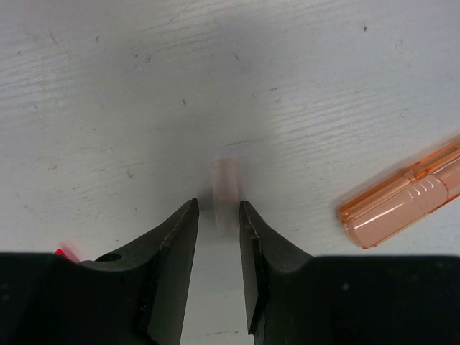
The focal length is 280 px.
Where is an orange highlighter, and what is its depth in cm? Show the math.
Pixel: (372, 217)
Edges: (395, 174), (421, 218)
Apparent size = sqrt((421 - 395)^2 + (218 - 174)^2) = 51 px
Real size ≈ 2.5 cm
Depth = focal length * real size / apparent size = 280 * 2.5 / 51 = 13.7 cm
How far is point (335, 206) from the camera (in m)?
0.150
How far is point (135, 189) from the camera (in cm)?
14.9
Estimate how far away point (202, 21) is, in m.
0.115
